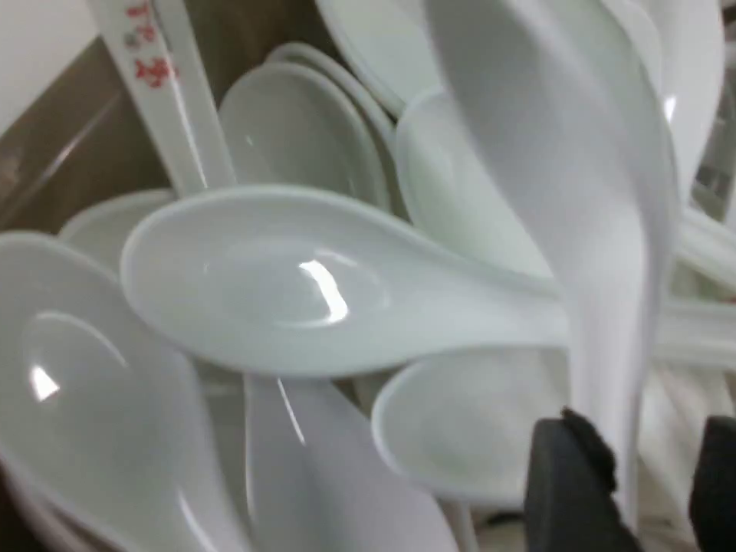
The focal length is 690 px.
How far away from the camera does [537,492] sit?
94mm

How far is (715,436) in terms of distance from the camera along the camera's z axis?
4.04 inches

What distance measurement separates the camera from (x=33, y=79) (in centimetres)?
25.7

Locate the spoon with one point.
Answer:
(553, 185)

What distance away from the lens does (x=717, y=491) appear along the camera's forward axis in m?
0.10

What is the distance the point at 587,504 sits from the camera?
0.09 m

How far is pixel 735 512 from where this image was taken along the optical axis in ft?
0.31
